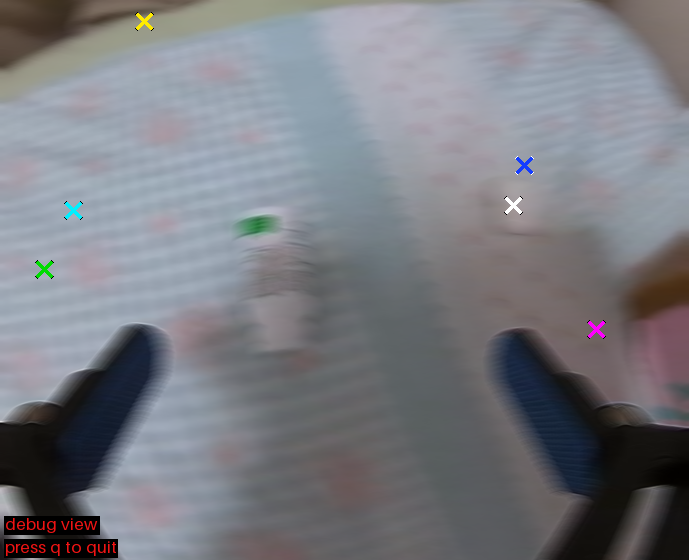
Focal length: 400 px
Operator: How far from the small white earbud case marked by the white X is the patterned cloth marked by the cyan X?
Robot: around 16.1 inches
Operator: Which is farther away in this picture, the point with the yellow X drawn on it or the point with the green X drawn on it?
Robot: the point with the yellow X drawn on it
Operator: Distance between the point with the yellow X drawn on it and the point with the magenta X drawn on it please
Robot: around 24.3 inches
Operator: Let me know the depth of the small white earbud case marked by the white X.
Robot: around 13.5 inches
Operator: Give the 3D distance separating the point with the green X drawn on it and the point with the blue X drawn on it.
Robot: around 18.4 inches
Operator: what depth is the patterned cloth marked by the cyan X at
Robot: around 11.7 inches
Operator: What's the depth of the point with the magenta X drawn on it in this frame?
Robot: around 12.8 inches
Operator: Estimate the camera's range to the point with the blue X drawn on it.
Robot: around 14.1 inches
